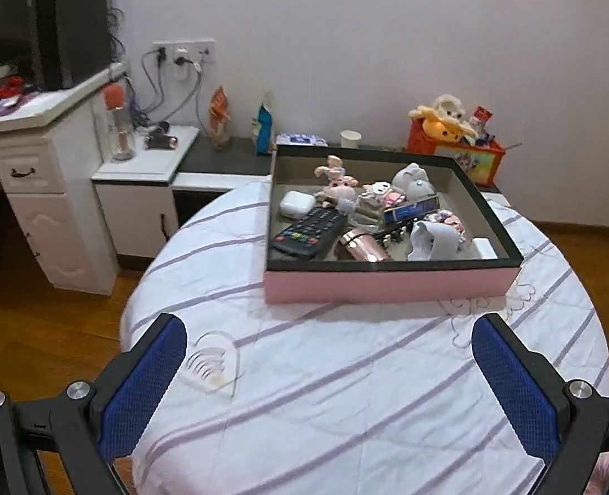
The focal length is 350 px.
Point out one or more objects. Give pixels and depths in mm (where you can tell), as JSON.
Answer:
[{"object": "white roll", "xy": [432, 240], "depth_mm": 393}, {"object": "black remote", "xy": [307, 231], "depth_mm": 353}, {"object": "monitor", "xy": [3, 26]}, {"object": "pig figurine", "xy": [337, 183], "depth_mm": 443}, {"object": "rose-gold cylinder", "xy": [363, 245], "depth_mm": 353}, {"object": "white earbud case", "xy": [296, 202], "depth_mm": 433}]

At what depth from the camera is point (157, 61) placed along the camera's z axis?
107.9 centimetres

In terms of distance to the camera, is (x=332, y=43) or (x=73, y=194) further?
(x=332, y=43)

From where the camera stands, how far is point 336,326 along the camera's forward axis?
0.328m

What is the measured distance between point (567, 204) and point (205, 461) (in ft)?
6.847

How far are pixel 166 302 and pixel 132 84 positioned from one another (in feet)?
3.900

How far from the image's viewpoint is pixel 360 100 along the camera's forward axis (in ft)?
3.986

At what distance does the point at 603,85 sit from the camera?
105.4cm

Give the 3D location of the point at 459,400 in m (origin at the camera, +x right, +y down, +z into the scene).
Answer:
(0.136, 0.141, 0.268)

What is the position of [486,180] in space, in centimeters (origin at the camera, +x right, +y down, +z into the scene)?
(69.0, -24.4, 116.3)

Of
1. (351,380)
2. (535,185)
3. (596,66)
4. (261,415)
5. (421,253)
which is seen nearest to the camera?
(261,415)

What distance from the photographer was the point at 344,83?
117.2 cm

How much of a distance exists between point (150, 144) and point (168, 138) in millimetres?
74

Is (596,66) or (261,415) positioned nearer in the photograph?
(261,415)

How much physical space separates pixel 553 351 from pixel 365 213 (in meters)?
0.288

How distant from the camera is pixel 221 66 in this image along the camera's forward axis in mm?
1120

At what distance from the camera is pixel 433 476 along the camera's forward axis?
0.705 feet

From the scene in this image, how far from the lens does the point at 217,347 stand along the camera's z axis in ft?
0.976
